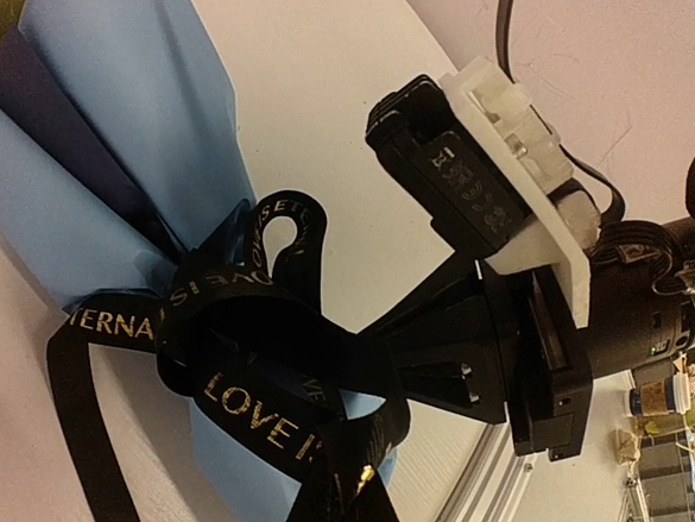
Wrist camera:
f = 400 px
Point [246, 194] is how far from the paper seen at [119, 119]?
Approximately 0.073m
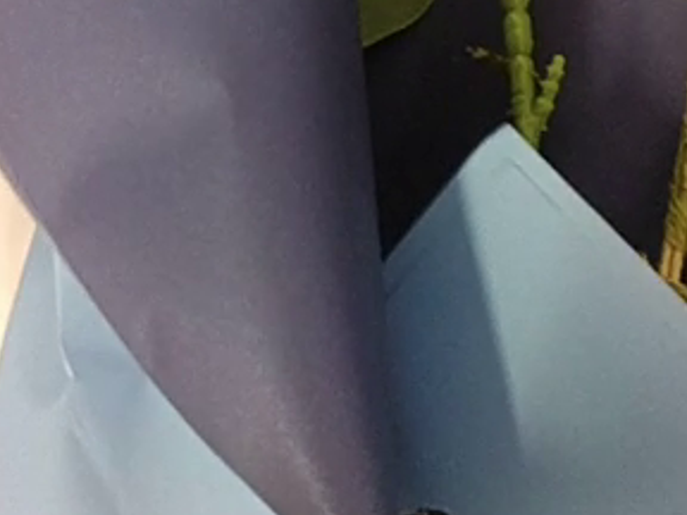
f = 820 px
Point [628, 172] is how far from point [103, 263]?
Approximately 0.111m
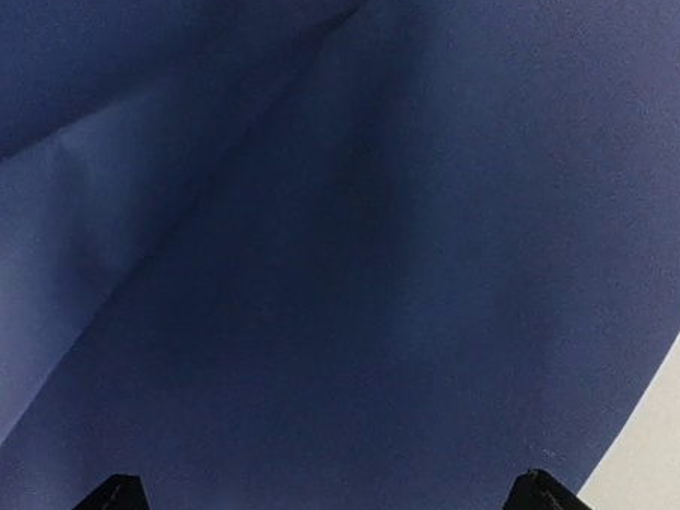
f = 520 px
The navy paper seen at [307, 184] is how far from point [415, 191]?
Approximately 0.038m
